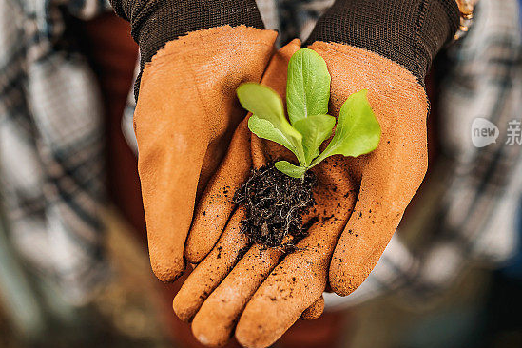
would the clump of dark soil be more than 3.8 inches across
Write 1 for yes and 0 for no. -> 0
Distance between the clump of dark soil at 275,206 and the orange gardening glove at 339,181 please
Tell me briefly. -> The distance is about 1.5 inches.
Need depth of the clump of dark soil from the camera. Tell me briefly. -> The depth is 14.8 inches.
